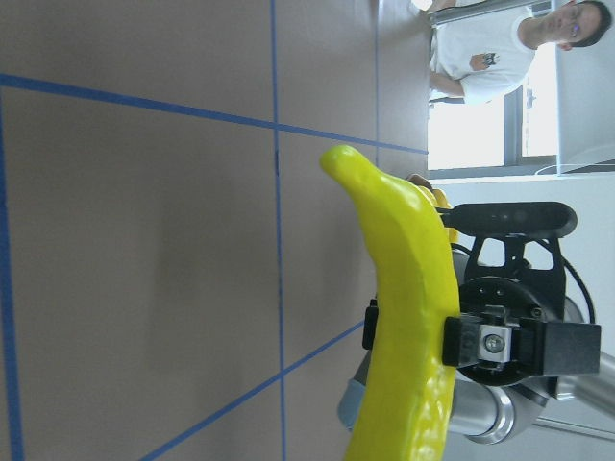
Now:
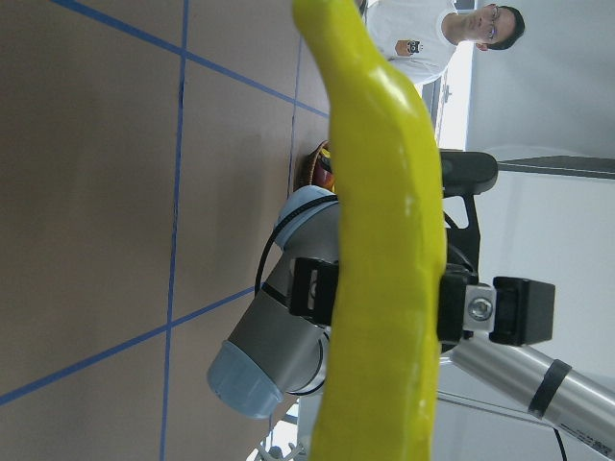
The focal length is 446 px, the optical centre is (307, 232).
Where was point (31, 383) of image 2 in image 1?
[177, 436]
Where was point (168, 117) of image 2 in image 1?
[268, 185]
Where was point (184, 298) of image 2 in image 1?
[293, 345]
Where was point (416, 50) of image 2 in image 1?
[492, 62]
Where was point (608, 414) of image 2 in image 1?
out of view
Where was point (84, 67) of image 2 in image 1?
[199, 160]
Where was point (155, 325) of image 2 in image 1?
[271, 373]
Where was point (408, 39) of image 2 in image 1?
[483, 53]
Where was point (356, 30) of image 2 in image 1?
moved
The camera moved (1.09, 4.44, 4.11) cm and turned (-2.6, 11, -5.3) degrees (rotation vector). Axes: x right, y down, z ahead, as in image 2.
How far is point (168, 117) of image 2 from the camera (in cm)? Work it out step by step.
Match in image 1: (268, 185)
Lens distortion: small
Without the rotation = (268, 185) rotated by (2.6, -11, 5.3) degrees = (184, 155)
Parallax in y = 155 - 117 = 38 px
Pixels from centre = 155 - 232 = -77 px
Depth = (focal length * move down - pixels from centre * move ahead) / parallax = (446 * 4.44 - (-77) * 4.11) / 38 = (1980.24 - (-316.47)) / 38 = 2296.71 / 38 = 60.4 cm
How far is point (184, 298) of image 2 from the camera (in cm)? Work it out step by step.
Match in image 1: (293, 345)
Lens distortion: small
Without the rotation = (293, 345) rotated by (2.6, -11, 5.3) degrees = (197, 321)
Parallax in y = 321 - 298 = 23 px
Pixels from centre = 321 - 232 = 89 px
Depth = (focal length * move down - pixels from centre * move ahead) / parallax = (446 * 4.44 - 89 * 4.11) / 23 = (1980.24 - 365.79) / 23 = 1614.45 / 23 = 70.2 cm
